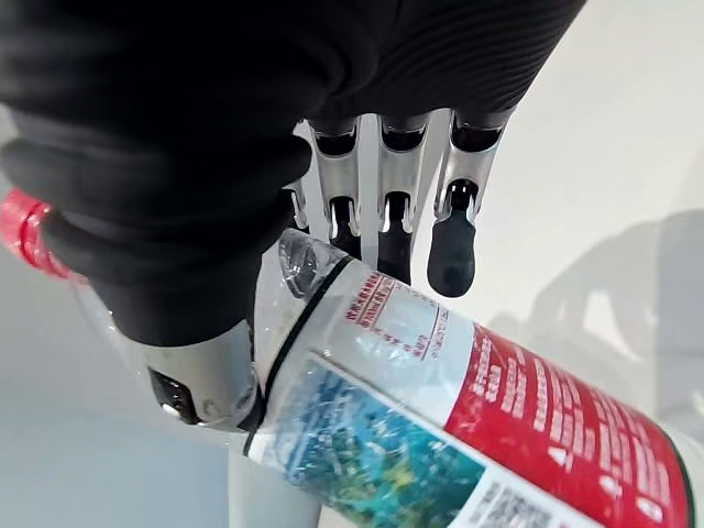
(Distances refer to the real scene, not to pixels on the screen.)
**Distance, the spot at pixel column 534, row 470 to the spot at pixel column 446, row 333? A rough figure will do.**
About 3cm apart.

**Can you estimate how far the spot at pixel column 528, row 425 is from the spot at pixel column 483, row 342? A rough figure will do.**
That's roughly 2cm.

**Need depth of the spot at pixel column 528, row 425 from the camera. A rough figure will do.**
The spot at pixel column 528, row 425 sits about 8cm away.

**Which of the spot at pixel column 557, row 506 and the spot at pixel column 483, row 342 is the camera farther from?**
I think the spot at pixel column 483, row 342.

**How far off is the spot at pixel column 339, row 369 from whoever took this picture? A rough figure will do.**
Its depth is about 8cm.

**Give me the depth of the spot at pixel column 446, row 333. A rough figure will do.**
Around 9cm.

